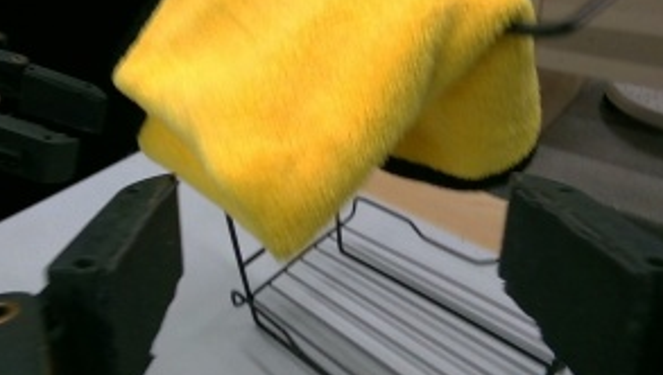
When you look at this photo, can you tell me which of the two, the surface at (548, 150) or the surface at (270, 337), is positioned farther away from the camera that took it?
the surface at (548, 150)
Of the two, the surface at (184, 224) and the surface at (582, 89), which is closest to the camera?
the surface at (184, 224)
I want to know how far the surface at (603, 285) is from the camera. A rough figure will do.
79 millimetres
Of the two, the surface at (329, 247) and the surface at (537, 247), which one is farther back?
the surface at (329, 247)
What's the 3D distance the surface at (270, 337) to the surface at (184, 224)? A rough figure will do.
176 millimetres
